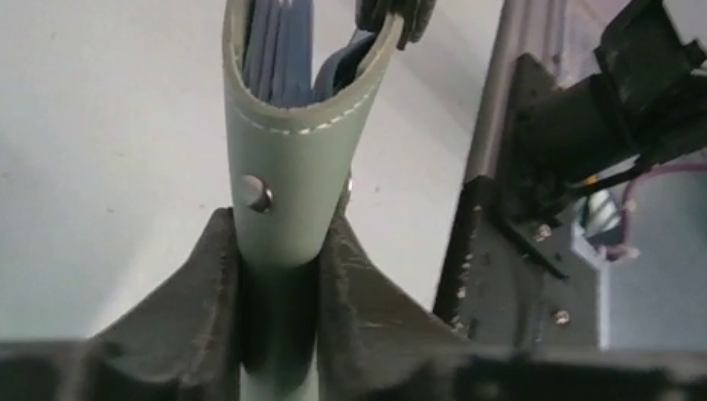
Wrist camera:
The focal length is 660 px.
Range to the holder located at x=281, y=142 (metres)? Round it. ~0.09 metres
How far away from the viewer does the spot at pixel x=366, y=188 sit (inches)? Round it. ~14 inches
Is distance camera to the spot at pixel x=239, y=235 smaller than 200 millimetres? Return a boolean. True
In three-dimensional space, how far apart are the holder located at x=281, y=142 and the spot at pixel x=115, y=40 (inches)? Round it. ~9 inches
